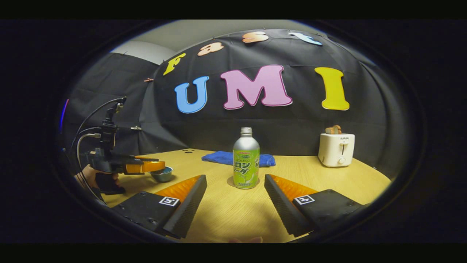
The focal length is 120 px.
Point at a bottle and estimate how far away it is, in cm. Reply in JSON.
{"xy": [246, 160], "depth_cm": 25.9}
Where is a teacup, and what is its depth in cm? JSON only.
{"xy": [162, 175], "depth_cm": 27.2}
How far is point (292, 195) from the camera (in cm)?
8.9
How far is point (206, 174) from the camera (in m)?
0.392
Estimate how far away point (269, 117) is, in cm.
59.3
